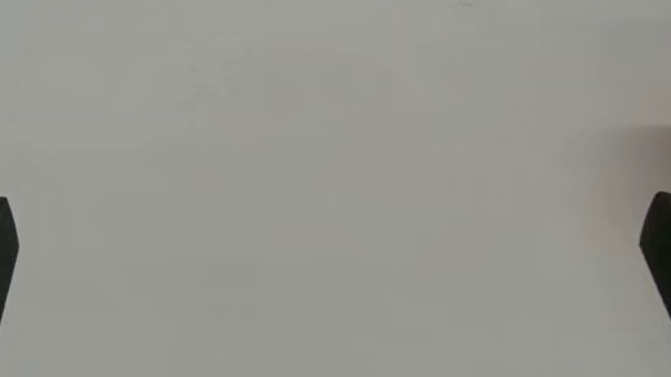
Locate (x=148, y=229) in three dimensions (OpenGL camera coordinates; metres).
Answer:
(-0.093, -0.021, -0.406)

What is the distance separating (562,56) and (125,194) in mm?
298

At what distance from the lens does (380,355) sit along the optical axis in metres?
0.35

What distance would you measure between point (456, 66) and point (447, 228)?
0.520 ft

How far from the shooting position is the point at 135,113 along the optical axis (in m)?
0.48

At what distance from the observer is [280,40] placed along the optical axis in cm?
55.7

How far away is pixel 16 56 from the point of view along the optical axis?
530 millimetres

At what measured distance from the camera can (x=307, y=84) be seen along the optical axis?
20.26 inches

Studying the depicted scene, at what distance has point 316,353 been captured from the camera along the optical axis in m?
0.35

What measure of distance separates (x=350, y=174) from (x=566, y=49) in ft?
0.65

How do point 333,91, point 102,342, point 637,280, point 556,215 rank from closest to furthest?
point 102,342
point 637,280
point 556,215
point 333,91

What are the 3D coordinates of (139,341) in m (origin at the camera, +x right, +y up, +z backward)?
(-0.084, -0.066, -0.349)

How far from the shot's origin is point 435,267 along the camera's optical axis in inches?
15.50

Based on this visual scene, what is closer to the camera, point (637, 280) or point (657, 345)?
point (657, 345)

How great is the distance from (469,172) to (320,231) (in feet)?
0.31

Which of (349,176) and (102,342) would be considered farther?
(349,176)

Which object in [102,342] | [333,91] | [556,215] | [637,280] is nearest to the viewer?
[102,342]

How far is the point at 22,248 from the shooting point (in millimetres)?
386

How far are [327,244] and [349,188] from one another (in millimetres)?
45

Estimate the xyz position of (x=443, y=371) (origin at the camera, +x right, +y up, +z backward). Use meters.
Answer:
(0.044, -0.076, -0.345)

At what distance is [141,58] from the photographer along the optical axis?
20.96 inches

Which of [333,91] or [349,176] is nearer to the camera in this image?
[349,176]

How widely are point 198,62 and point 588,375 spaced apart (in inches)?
12.14
